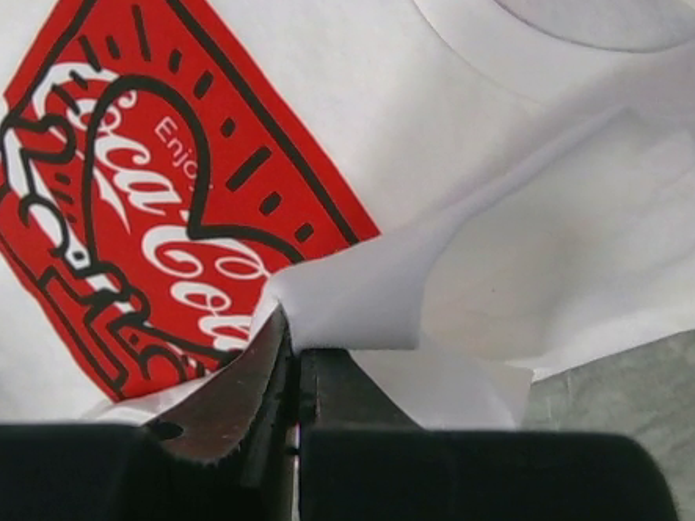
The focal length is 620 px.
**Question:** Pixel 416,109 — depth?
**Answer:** 24.9 centimeters

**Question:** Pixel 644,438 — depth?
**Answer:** 26.7 centimeters

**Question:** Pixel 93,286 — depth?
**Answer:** 38.4 centimeters

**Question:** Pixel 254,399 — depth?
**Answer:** 8.7 centimeters

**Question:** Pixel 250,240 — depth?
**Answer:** 31.4 centimeters

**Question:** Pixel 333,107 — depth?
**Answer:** 26.4 centimeters

